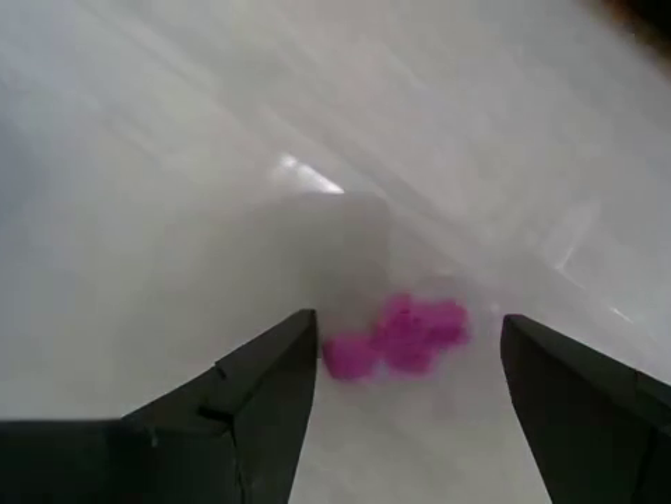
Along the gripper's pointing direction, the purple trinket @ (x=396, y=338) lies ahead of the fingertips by 0.4 in.
